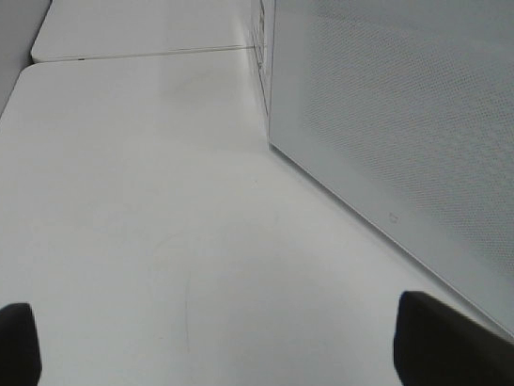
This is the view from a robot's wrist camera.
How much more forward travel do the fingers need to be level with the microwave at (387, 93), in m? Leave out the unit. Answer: 0.252
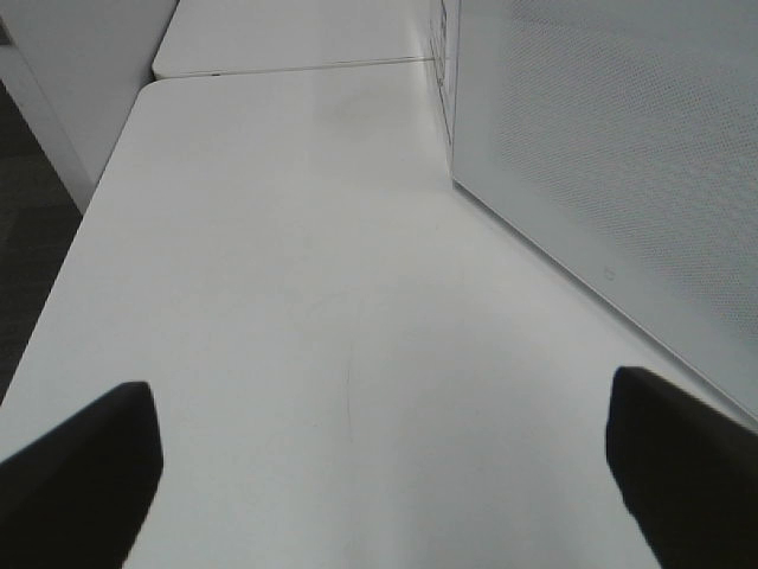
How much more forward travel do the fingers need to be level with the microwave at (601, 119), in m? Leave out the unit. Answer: 0.252
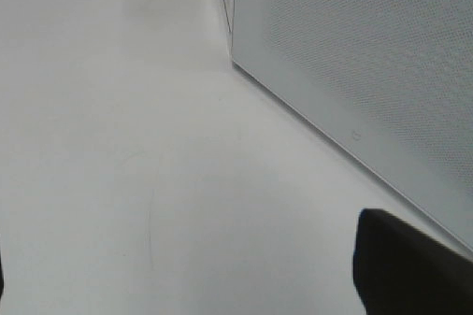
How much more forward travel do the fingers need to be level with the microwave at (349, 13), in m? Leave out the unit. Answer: 0.252
